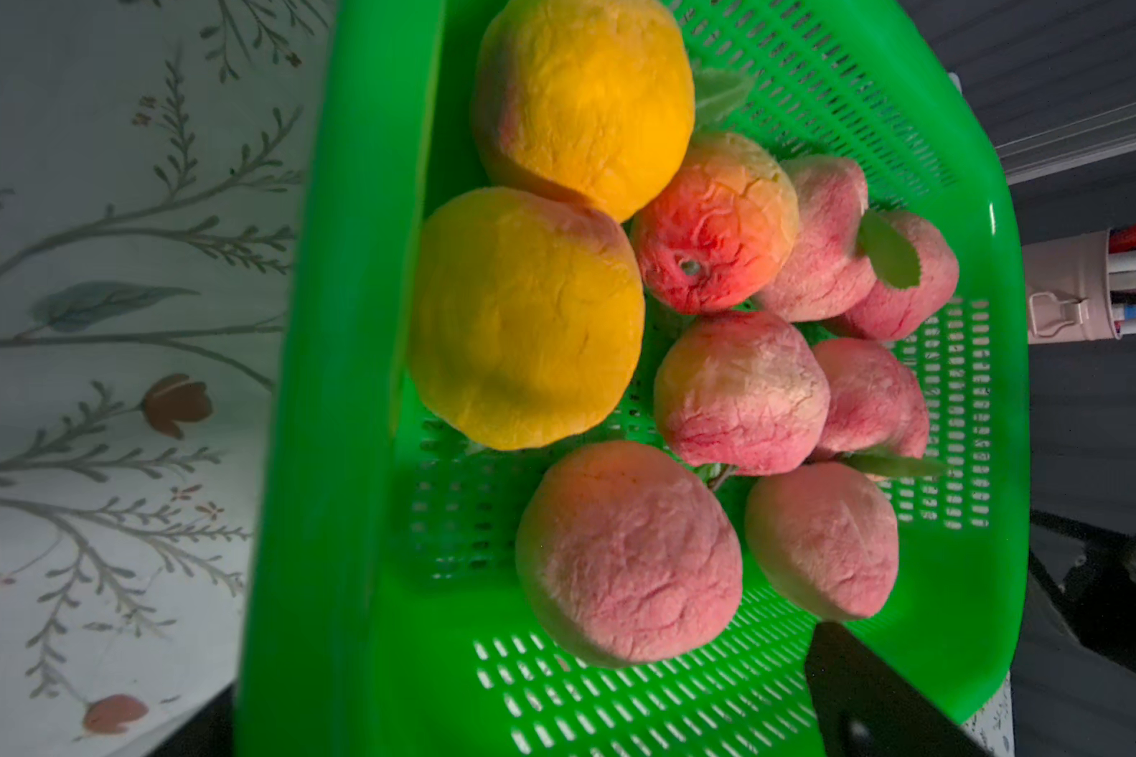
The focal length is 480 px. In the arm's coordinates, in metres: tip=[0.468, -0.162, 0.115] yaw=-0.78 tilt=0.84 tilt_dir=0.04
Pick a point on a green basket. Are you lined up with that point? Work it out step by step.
Green basket: pixel (515, 723)
Going straight down, the gripper lands at: (430, 558)
Gap right in the image ≈ 0.012 m
Gap up in the image ≈ -0.036 m
Image right, in the arm's axes = (cos(yaw), sin(yaw)) = (cos(-0.78), sin(-0.78)) = (0.711, -0.703)
Image up, in the arm's axes = (-sin(yaw), cos(yaw)) = (0.703, 0.711)
Move = gap right · image right + gap up · image up = 0.012 · (0.711, -0.703) + (-0.036) · (0.703, 0.711) = (-0.017, -0.034) m
Goal = tip + move = (0.468, -0.162) + (-0.017, -0.034) = (0.451, -0.196) m
Length of the move = √((-0.017)² + (-0.034)²) = 0.038 m
Lined up (within 0.02 m)? 0.038 ≥ 0.02, so no
